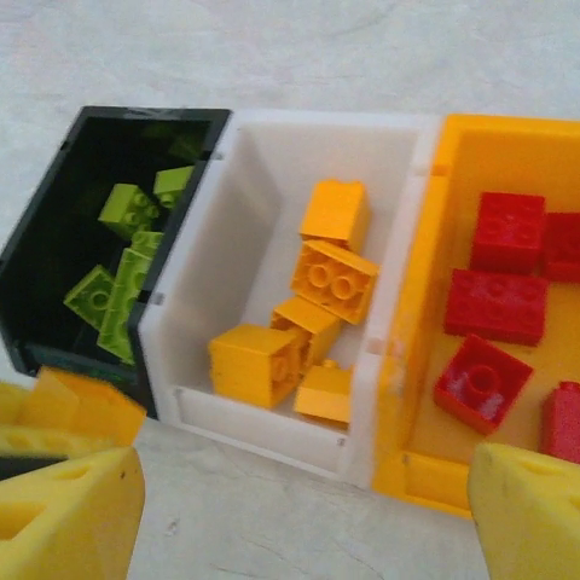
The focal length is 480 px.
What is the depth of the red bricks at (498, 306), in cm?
23.3
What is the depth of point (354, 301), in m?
0.268
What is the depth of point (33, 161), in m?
0.447
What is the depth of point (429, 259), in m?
0.204
